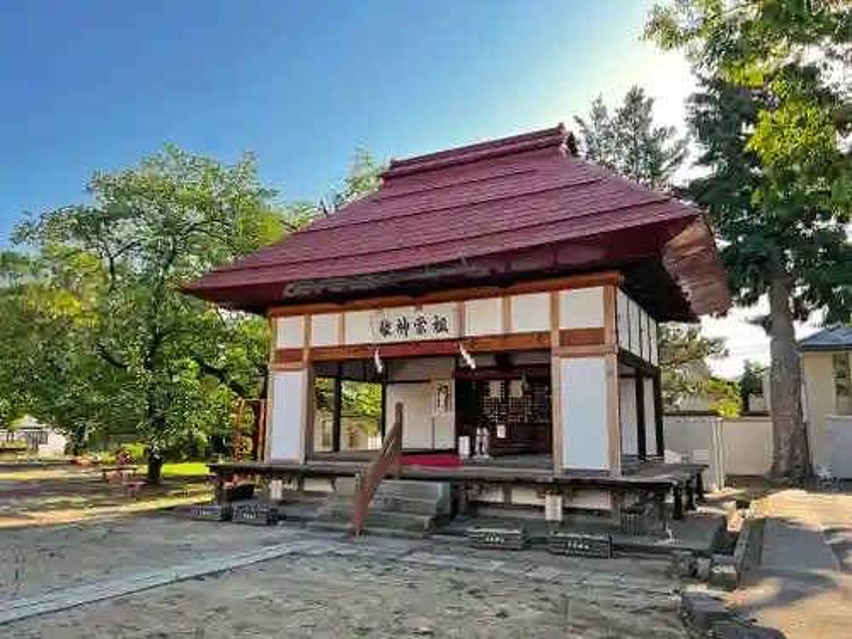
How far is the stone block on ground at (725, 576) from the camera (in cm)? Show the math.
Edges: (709, 576), (738, 576)
Physical size ≈ 29.0 cm
Size in the image = 738 - 709 = 29 px
Focal length ≈ 610 px
Depth = focal length * physical size / size in the image = 610 * 29.0 / 29 = 610.0 cm
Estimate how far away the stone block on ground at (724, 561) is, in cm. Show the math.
Edges: (709, 562), (740, 562)
Physical size ≈ 33.6 cm
Size in the image = 740 - 709 = 31 px
Depth = focal length * physical size / size in the image = 610 * 33.6 / 31 = 661.2 cm
